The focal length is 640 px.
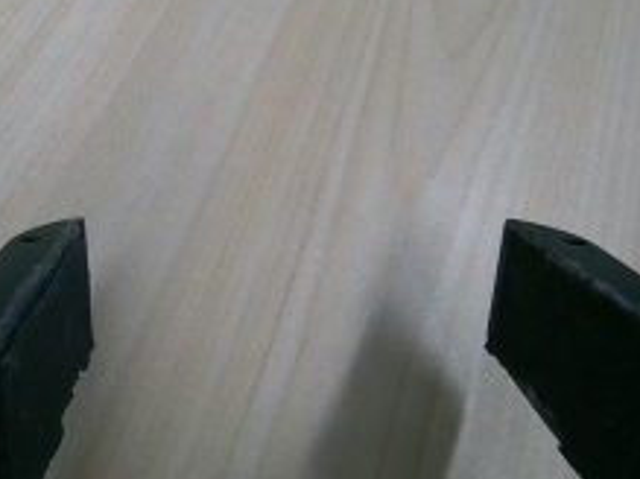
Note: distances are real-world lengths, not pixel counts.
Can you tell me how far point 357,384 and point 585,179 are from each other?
0.07 m

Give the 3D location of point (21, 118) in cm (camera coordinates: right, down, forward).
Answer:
(-5.7, -2.3, 11.5)

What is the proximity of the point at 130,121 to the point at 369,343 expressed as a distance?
6.2cm

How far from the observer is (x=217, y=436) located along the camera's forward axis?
10.3 cm

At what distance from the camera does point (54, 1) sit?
126 mm

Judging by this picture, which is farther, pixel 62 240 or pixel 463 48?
pixel 463 48

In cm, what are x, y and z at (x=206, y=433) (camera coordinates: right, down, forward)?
(-1.9, 3.2, 10.3)

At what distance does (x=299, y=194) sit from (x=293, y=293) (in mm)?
20

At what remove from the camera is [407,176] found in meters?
0.13

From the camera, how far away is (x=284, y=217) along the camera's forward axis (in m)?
0.12

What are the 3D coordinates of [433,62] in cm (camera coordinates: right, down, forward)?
(2.5, -4.0, 14.6)

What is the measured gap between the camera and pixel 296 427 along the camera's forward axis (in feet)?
0.35

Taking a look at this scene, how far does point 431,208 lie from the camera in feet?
0.43

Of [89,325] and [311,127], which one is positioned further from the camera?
[311,127]

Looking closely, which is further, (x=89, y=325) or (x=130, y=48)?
(x=130, y=48)

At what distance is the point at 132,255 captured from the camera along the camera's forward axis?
11.1cm

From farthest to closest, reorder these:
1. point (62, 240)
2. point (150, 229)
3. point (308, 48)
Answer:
point (308, 48), point (150, 229), point (62, 240)

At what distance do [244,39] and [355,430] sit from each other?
3.25 inches

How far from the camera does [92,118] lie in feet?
0.39

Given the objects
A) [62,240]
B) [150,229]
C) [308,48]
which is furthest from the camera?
[308,48]

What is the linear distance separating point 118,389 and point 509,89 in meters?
0.11

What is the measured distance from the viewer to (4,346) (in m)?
0.06
